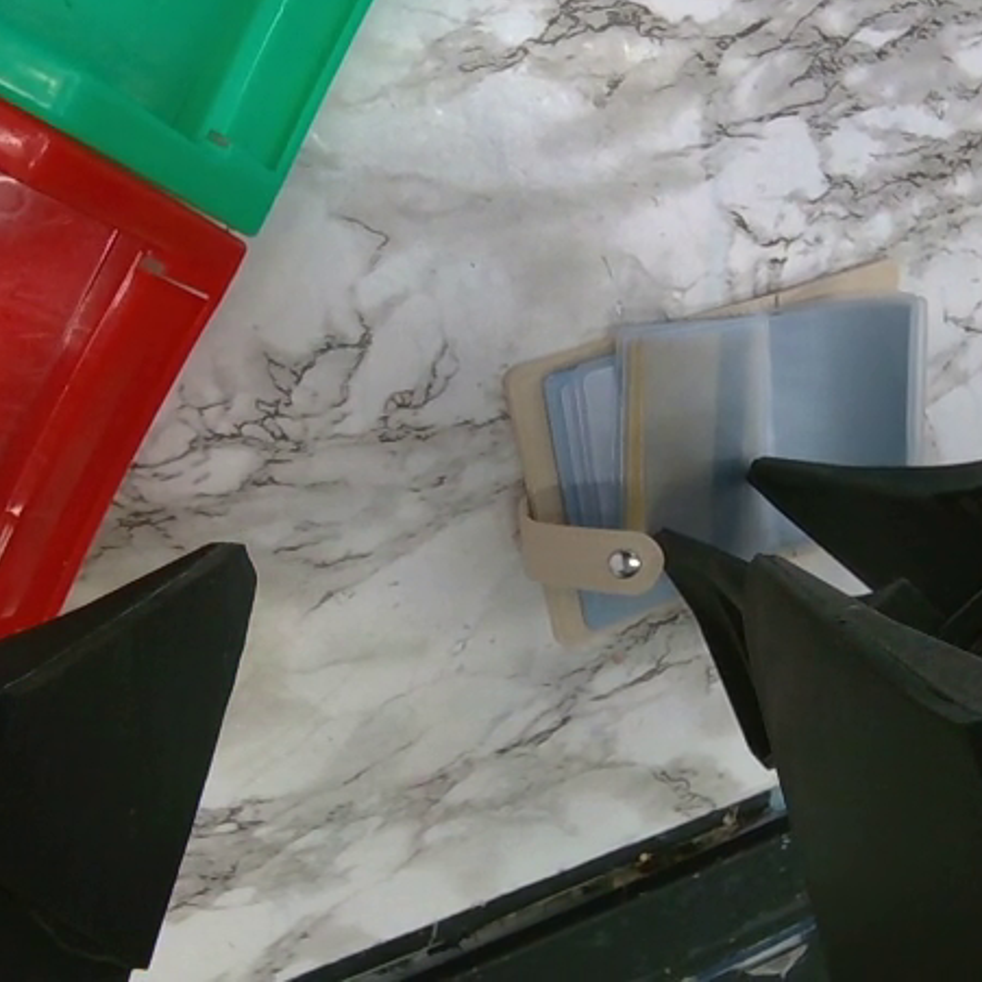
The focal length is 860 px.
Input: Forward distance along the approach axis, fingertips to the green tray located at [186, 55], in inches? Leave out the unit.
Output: 5
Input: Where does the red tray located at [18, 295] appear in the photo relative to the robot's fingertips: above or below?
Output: above
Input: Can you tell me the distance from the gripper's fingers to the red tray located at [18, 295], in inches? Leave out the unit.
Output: 6
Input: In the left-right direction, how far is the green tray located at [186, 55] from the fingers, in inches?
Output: left by 3
